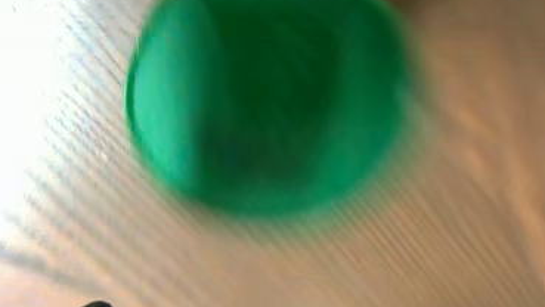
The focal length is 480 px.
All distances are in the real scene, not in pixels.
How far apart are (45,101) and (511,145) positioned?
19.2 centimetres

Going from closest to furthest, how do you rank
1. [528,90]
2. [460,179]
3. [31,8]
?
[31,8] → [528,90] → [460,179]

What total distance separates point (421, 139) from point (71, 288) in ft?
0.569

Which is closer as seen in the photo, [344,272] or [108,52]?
[108,52]

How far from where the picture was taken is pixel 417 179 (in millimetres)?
213

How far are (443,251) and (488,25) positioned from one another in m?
0.116

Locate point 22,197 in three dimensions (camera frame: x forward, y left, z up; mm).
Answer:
(206, 99, -18)

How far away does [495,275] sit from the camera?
0.248m

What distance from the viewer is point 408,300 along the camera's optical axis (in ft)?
0.831

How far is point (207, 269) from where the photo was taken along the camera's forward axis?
0.232 m

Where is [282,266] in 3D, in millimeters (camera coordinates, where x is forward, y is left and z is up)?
(235, -6, -55)

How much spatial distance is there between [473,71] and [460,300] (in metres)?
0.136

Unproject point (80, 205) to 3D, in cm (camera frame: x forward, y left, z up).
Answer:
(21.0, 7.9, -2.2)

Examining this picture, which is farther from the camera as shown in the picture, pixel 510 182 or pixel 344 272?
pixel 344 272

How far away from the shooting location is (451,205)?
221mm

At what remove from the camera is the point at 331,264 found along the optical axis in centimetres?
23.6

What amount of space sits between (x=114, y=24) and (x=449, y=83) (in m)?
0.128

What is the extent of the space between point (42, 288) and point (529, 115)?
0.765ft

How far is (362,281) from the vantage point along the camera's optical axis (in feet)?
0.797

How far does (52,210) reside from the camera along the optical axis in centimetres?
21.0

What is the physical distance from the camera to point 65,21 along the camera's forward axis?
0.566ft

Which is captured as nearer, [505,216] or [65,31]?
[65,31]

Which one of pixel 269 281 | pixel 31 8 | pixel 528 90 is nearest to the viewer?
pixel 31 8
